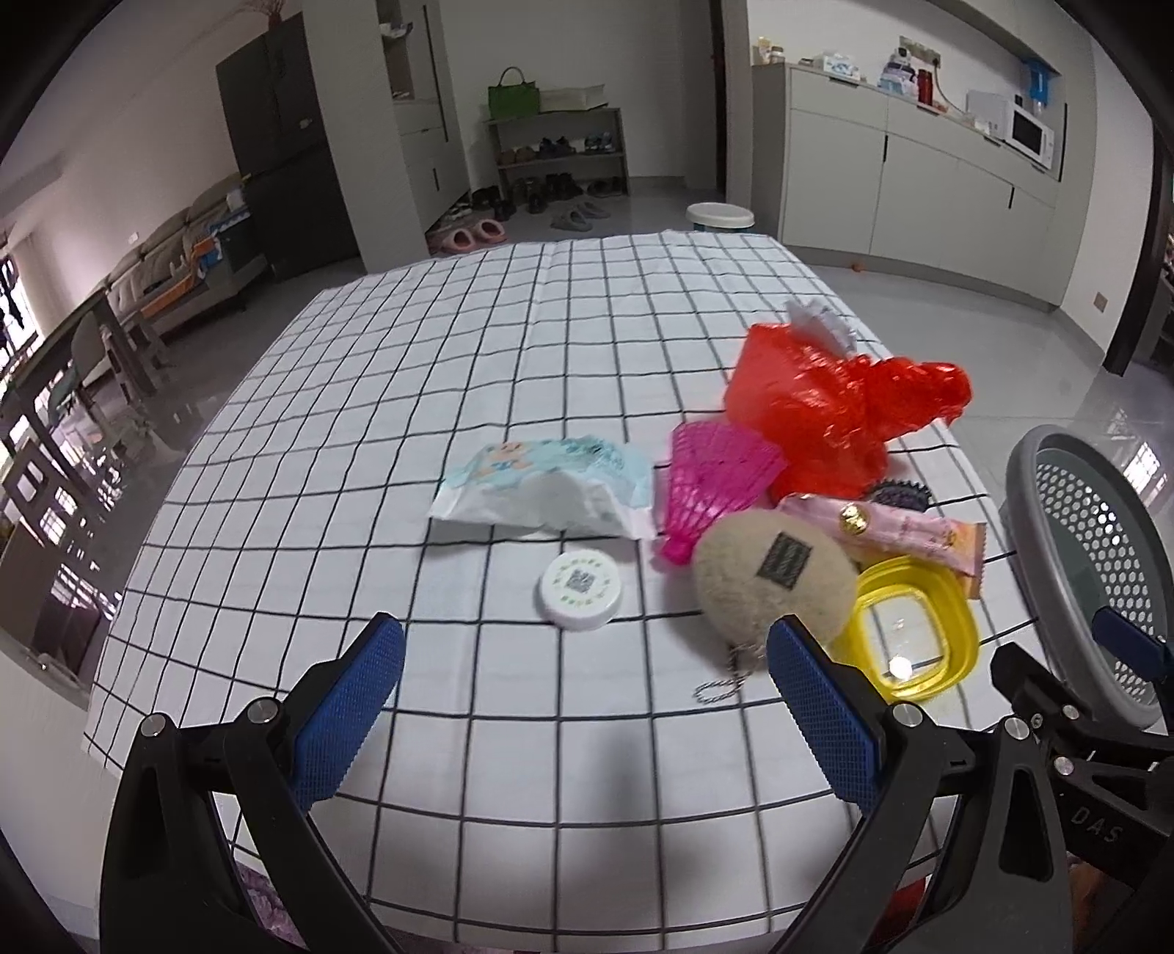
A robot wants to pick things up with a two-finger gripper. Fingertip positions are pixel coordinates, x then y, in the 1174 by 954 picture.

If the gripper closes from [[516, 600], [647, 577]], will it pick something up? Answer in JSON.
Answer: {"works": true}

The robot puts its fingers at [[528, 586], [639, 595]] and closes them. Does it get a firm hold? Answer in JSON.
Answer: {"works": true}

